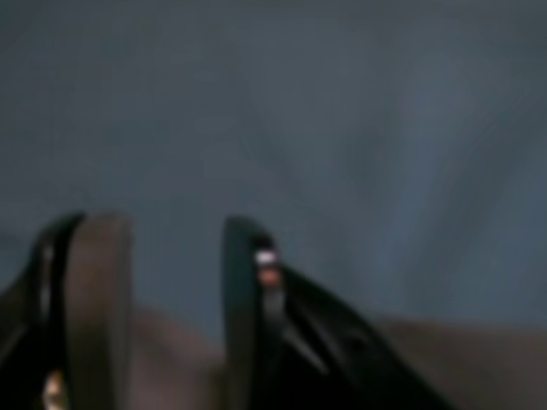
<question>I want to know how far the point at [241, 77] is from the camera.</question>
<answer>32.4 centimetres.</answer>
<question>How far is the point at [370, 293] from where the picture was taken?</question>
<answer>24.6 centimetres.</answer>
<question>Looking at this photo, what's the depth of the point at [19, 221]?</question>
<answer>32.2 centimetres.</answer>
